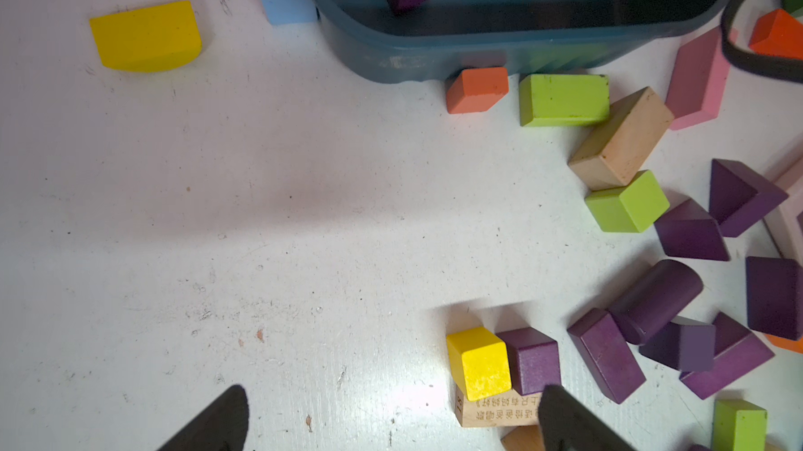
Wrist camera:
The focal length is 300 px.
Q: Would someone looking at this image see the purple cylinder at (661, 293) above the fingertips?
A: Yes.
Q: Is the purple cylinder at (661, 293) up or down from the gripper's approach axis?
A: down
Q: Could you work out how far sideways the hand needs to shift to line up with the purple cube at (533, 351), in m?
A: 0.088 right
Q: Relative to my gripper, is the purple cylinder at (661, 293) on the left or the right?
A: right
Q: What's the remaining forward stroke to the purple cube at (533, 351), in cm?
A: 7.5
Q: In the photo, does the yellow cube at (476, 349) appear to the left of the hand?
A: No.
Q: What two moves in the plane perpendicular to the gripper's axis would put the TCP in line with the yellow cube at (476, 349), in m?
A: 0.051 right, 0.052 down
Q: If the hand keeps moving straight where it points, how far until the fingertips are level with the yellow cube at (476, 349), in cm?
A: 7.1
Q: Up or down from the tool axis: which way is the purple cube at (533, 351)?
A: down
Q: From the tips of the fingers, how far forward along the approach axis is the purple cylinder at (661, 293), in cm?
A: 10.5
